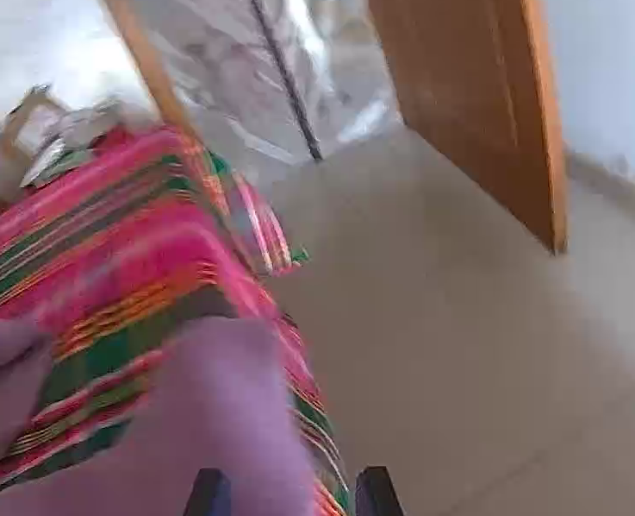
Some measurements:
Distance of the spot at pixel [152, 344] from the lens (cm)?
~28.1 cm

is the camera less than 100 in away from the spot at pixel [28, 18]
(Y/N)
Y

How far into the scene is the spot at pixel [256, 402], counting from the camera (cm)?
~20.4 cm

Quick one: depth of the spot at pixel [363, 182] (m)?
~1.828 m

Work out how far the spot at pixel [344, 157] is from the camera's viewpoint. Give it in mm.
~2029 mm

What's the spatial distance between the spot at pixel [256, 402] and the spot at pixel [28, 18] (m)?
~1.523 m

